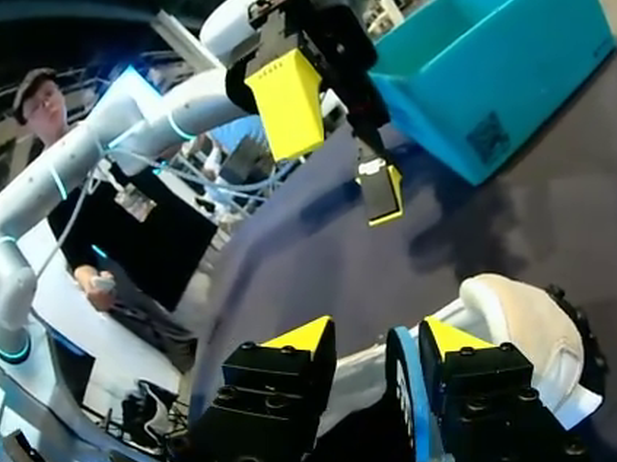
Distance from pixel [436, 204] to pixel [309, 213]? (in inches)
Answer:
12.2 inches
From this vantage point, how far off is pixel [603, 370]? (in inches)
Answer:
4.2 inches
Between pixel [282, 61] and pixel [309, 213], how much farther out is the latter? (in inches)
Answer:
19.6 inches
Quick one: depth of pixel [598, 44]? (in inches)
Answer:
7.5 inches
